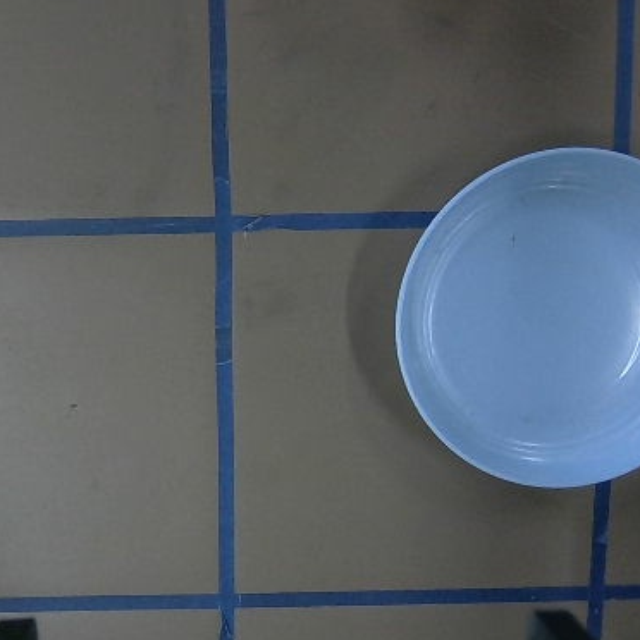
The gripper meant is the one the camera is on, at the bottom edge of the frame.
Laterally, the blue plate seen at [565, 317] lies away from the gripper tips by 7.8 inches right.
Along the tool axis, the blue plate seen at [565, 317] sits beyond the tool tip by 13.2 inches.
